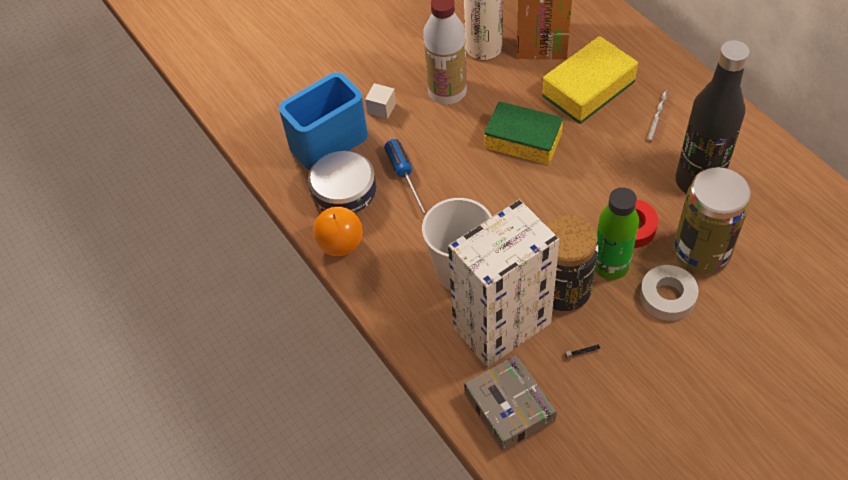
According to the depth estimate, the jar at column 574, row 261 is 3.6 ft from the camera.
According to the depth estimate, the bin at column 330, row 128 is 4.2 ft from the camera.
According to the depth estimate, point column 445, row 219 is 3.9 ft from the camera.
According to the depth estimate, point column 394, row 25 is 4.8 ft from the camera.
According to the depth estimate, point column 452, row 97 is 4.5 ft from the camera.
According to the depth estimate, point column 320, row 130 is 4.2 ft from the camera.
